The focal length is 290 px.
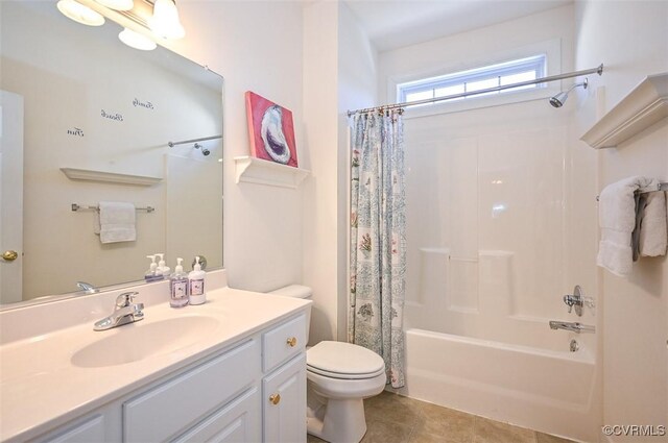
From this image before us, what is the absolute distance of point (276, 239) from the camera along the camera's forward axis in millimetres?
1861

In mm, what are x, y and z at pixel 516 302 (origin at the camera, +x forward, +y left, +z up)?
(2244, -1406, -629)

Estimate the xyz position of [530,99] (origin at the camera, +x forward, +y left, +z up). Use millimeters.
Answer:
(2184, -1478, 917)

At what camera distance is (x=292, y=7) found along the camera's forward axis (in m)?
2.01

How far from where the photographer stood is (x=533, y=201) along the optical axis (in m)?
2.20

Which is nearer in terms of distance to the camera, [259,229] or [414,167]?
[259,229]

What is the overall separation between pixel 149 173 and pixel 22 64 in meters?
0.46

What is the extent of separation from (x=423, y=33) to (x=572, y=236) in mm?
1949

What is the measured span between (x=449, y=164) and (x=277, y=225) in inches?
60.9

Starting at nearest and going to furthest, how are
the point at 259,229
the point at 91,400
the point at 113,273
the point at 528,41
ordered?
the point at 91,400, the point at 113,273, the point at 259,229, the point at 528,41

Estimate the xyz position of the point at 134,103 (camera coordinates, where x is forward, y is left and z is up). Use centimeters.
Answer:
(113, 78, 46)

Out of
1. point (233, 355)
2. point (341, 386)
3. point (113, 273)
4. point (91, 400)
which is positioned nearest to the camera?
point (91, 400)

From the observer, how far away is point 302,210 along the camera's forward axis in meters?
2.11

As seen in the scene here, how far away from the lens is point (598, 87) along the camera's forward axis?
5.09ft

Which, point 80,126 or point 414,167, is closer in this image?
point 80,126

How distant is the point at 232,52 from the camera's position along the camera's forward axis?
155cm

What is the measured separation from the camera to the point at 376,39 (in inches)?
98.0

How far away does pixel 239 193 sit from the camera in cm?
160

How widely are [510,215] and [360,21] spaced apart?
1.91 m

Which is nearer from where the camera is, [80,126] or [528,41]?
[80,126]

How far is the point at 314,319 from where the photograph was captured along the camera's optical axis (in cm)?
207

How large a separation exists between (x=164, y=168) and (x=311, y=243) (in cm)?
108

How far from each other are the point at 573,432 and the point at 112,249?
7.82 feet
